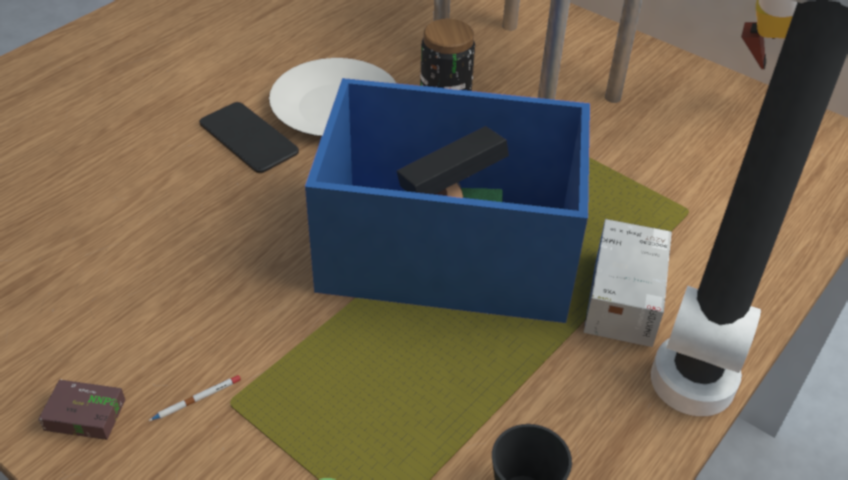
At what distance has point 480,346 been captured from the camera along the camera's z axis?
1059mm

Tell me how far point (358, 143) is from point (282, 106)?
0.692ft

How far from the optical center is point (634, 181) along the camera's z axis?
1.267 meters

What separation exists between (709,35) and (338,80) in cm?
58.5

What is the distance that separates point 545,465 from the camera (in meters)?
0.919

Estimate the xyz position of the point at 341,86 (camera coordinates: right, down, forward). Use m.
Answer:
(-0.099, -0.184, 1.117)

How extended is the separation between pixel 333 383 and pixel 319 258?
146mm

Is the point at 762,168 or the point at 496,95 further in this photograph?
the point at 496,95

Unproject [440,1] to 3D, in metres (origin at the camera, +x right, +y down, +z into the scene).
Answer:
(0.025, -0.357, 1.392)

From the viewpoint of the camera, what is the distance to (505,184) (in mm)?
1201

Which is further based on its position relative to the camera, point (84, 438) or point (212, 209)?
point (212, 209)

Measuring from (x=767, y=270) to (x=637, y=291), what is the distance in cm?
22.4

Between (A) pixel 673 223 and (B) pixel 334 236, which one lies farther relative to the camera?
(A) pixel 673 223

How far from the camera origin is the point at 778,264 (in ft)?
3.828

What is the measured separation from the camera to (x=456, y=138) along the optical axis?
1.159m

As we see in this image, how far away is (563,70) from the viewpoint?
145.3 centimetres

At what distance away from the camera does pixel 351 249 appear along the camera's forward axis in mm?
1048
